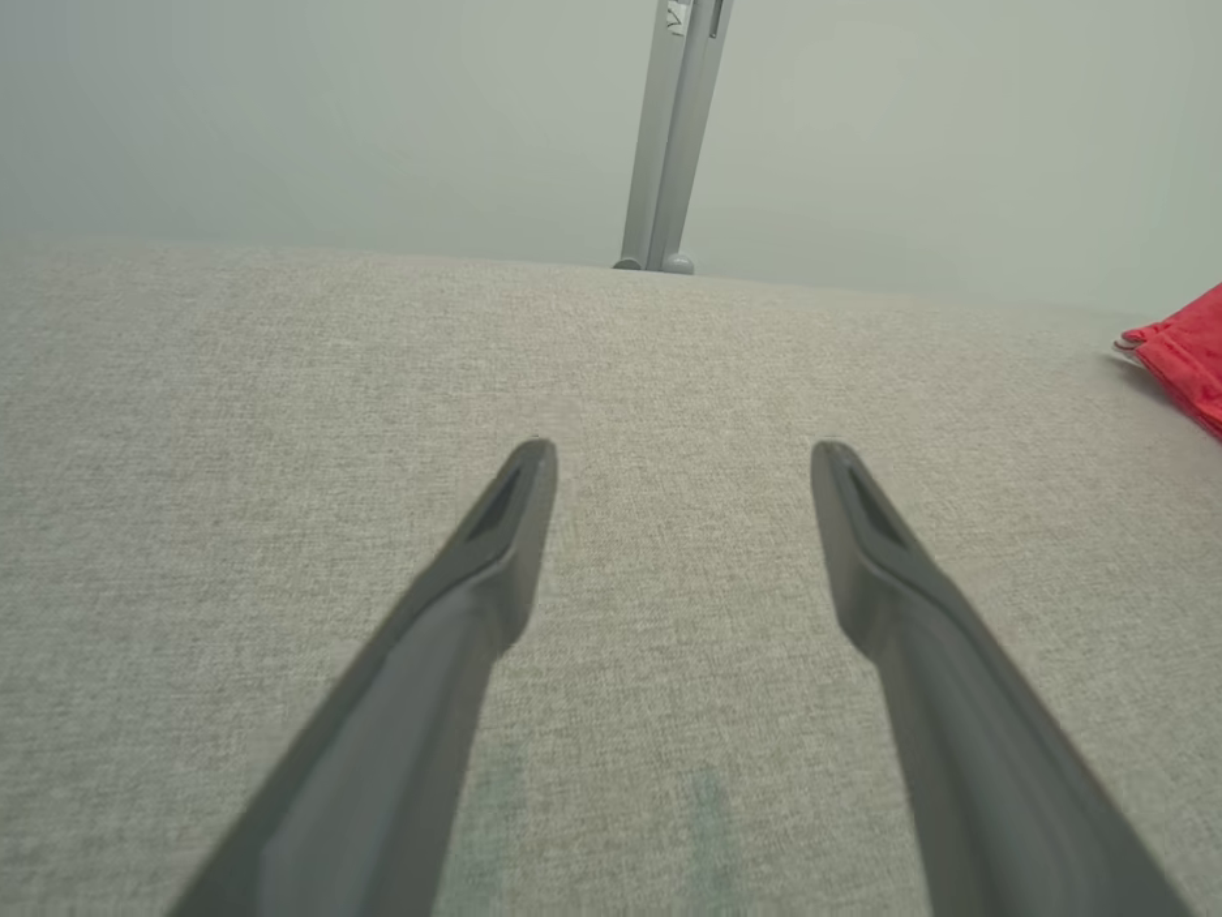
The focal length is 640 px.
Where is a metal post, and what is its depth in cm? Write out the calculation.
Location: (677, 120)
Edges: (640, 117), (704, 127)
Span in pixels = sqrt((704 - 640)^2 + (127 - 117)^2) = 65 px
Actual span ≈ 6.9 cm
Depth = focal length * actual span / span in pixels = 640 * 6.9 / 65 = 67.9 cm
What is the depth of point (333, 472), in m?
0.199
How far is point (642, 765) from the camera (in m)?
0.149
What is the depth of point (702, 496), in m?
0.221
